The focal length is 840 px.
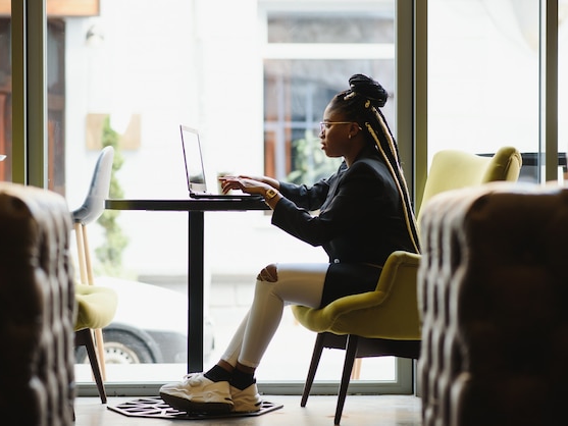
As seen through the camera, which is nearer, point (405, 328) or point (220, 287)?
point (405, 328)

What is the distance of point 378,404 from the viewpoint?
11.0 ft

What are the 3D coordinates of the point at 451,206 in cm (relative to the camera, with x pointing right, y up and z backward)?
(31, 1, -157)

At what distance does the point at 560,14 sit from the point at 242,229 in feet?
5.54

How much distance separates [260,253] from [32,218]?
246cm

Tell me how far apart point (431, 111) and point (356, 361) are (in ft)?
3.66

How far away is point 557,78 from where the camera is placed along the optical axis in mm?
3518

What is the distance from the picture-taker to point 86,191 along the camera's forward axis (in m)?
3.64

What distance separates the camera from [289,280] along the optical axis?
9.48 ft

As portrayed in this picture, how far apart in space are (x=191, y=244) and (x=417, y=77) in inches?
46.8

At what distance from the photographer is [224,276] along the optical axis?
3.90 meters

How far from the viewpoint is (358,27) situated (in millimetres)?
3848

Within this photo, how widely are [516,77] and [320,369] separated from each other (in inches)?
59.7

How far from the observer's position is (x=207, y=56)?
12.7 feet

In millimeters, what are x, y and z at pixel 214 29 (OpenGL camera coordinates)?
(-318, 845, -3857)

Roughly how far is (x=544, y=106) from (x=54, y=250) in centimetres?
254

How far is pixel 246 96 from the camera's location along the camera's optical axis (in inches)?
153

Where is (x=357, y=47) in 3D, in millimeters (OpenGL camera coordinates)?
(338, 763, -3864)

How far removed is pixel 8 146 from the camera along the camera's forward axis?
3.52m

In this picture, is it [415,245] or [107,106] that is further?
[107,106]
